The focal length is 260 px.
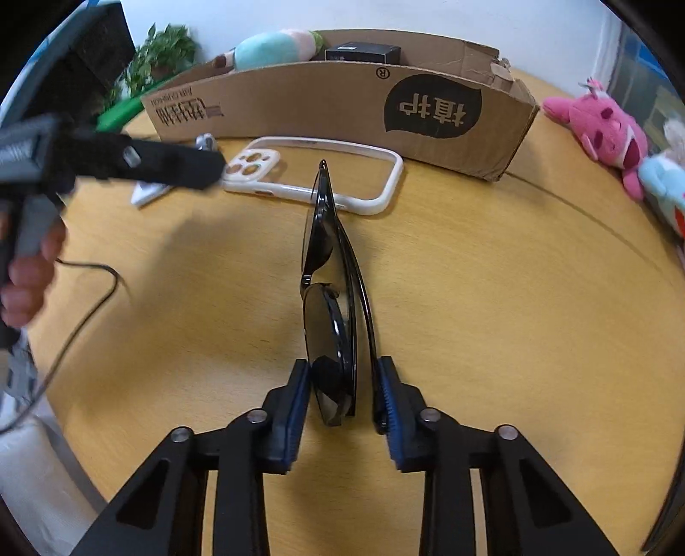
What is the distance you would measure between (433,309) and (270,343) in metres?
0.095

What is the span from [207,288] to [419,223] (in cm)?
15.3

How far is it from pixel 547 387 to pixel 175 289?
0.258 meters

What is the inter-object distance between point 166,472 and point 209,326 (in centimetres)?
10.6

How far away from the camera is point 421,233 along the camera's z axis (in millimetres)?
170

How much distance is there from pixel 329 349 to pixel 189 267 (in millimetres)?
133

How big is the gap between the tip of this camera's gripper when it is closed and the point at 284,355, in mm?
33

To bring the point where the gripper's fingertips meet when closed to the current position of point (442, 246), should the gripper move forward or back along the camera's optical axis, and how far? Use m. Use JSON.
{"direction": "forward", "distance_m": 0.036}

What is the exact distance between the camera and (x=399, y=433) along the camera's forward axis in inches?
2.89

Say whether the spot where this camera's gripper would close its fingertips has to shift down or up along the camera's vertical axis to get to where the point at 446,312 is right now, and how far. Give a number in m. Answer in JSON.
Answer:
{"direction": "up", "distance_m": 0.027}

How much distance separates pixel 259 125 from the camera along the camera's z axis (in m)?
0.223

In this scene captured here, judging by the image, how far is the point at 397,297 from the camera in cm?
15.1

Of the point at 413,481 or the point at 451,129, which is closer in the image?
the point at 413,481

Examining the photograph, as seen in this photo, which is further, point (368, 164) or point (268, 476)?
point (368, 164)

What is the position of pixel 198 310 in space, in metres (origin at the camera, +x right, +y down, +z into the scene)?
(-0.094, 0.009, 0.153)

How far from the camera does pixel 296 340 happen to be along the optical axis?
5.56 inches

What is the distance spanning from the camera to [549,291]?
144mm

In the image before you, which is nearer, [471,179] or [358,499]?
[358,499]

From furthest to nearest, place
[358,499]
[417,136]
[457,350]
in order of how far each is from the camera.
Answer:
1. [417,136]
2. [457,350]
3. [358,499]

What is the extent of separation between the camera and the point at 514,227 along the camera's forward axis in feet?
0.557

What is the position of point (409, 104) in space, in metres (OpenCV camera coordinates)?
(0.051, -0.146, 0.157)

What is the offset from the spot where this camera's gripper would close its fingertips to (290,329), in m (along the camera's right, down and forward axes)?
(-0.030, -0.017, 0.015)

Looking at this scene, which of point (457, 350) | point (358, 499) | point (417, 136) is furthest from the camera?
point (417, 136)

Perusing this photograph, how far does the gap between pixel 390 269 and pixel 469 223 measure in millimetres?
75

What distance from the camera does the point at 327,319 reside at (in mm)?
108

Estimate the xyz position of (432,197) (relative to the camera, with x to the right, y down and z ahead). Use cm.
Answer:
(7.0, -7.7, 18.5)

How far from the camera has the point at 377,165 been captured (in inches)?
8.00
